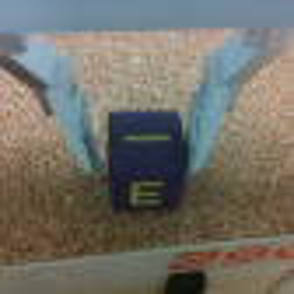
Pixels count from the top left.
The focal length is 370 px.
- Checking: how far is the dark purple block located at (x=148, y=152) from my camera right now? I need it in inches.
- 6.9 inches from the camera.
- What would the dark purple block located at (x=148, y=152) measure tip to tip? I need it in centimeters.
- Estimated 4.9 centimeters.
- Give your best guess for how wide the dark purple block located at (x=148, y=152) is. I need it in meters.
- That'd be about 0.035 meters.
